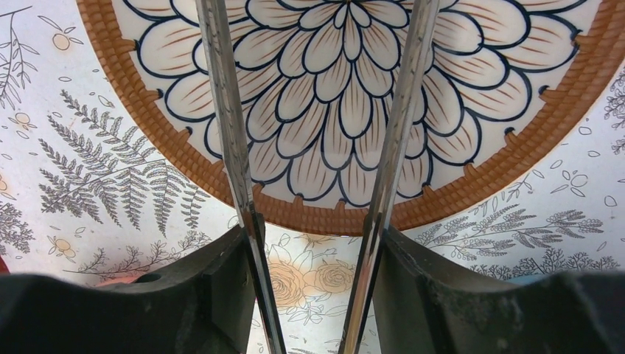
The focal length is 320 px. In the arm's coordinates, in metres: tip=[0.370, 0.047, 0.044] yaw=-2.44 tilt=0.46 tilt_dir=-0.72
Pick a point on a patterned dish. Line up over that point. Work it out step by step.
Patterned dish: pixel (346, 103)
Where the gripper would land: (315, 210)
Offset right in the picture ≈ 0.014 m
Offset up in the picture ≈ 0.048 m
Picture right, in the arm's axes = (cos(yaw), sin(yaw)) = (cos(-2.44), sin(-2.44)) = (-0.764, -0.645)
Picture up, in the arm's axes = (-sin(yaw), cos(yaw)) = (0.645, -0.764)
Move = offset right × picture right + offset up × picture up = 0.014 × (-0.764, -0.645) + 0.048 × (0.645, -0.764) = (0.020, -0.046) m
Goal = tip + move = (0.370, 0.047) + (0.020, -0.046) = (0.390, 0.001) m
Distance to move = √(0.020² + (-0.046)²) = 0.050 m
Lined up before moving (within 0.02 m)? 0.050 ≥ 0.02, so no
